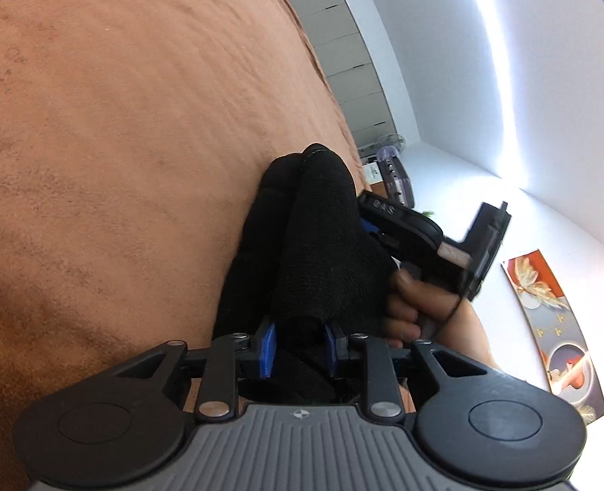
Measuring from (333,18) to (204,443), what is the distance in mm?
3539

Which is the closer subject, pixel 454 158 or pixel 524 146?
pixel 524 146

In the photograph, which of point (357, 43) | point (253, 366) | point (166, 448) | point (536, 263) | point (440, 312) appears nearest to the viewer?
point (166, 448)

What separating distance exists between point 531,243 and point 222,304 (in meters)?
2.54

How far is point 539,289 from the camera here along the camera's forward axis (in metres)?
1.57

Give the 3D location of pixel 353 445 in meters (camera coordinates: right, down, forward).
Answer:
(0.012, 0.044, 0.053)

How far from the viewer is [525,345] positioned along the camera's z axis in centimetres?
140.9

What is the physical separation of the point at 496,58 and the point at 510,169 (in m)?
1.10

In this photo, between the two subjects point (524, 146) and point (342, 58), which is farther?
point (342, 58)

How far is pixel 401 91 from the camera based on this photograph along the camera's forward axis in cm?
304.6

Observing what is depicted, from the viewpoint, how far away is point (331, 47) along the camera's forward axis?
106.73 inches

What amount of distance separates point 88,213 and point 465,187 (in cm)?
307.5

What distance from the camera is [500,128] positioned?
2.03 metres

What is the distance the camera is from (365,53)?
2748 mm

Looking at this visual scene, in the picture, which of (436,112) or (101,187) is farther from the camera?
(436,112)

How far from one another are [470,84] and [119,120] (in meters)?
2.91

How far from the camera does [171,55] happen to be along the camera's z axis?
6.31 inches

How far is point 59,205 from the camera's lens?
0.08 meters

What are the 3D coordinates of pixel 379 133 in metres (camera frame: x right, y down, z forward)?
(0.982, -1.421, 3.413)

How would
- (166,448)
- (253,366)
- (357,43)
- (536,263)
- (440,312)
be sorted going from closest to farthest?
(166,448) < (253,366) < (440,312) < (536,263) < (357,43)

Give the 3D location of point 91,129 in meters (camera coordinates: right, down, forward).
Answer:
(-0.094, -0.053, 0.097)

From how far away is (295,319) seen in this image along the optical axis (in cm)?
13.6

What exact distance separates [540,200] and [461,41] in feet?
5.29
